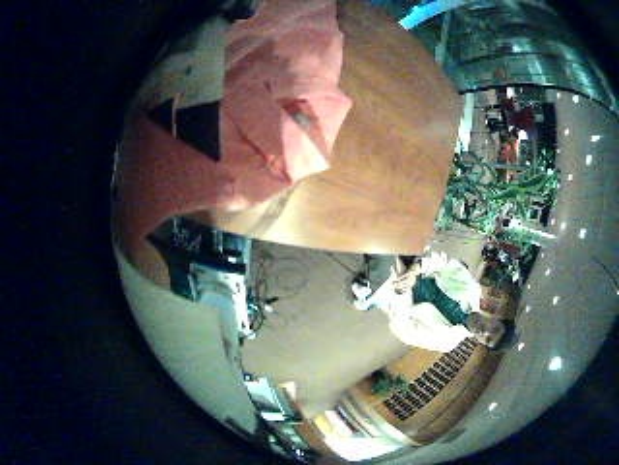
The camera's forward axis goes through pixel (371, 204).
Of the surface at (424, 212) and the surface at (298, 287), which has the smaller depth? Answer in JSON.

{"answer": "surface at (424, 212)"}

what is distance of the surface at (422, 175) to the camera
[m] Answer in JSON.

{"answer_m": 0.360}

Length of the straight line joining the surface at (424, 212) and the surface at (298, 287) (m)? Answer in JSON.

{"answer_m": 1.135}

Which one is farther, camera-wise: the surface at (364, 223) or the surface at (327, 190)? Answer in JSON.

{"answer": "surface at (364, 223)"}

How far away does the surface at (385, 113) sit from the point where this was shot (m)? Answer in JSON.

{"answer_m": 0.263}

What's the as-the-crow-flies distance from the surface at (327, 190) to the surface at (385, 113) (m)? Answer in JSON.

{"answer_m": 0.193}

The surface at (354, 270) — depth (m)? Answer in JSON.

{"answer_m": 1.249}

